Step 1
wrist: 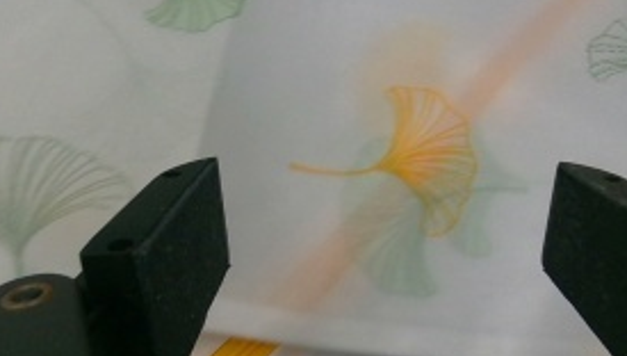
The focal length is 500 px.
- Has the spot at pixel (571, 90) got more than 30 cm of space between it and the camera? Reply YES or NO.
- NO
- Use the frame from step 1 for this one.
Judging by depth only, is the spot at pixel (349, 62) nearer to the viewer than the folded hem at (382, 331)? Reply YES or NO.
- NO
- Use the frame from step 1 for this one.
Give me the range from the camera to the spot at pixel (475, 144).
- 16.7 cm
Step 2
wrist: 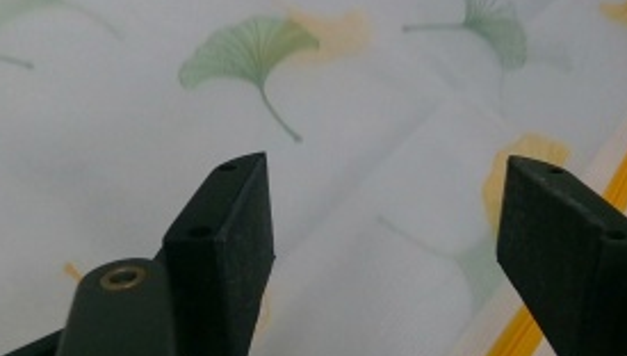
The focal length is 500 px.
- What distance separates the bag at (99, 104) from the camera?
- 18.8 cm
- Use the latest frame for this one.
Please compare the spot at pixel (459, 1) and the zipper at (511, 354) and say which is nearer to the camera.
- The zipper at (511, 354)
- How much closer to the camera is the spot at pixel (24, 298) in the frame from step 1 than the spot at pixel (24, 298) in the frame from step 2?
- 8.1 cm
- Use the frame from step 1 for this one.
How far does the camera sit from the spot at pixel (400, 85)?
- 18.1 cm
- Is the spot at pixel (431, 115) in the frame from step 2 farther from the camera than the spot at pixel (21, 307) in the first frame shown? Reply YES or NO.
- YES
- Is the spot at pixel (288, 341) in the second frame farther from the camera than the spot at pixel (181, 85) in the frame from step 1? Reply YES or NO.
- NO
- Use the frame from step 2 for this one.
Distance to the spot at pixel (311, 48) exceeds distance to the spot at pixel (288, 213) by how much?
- 3.9 cm
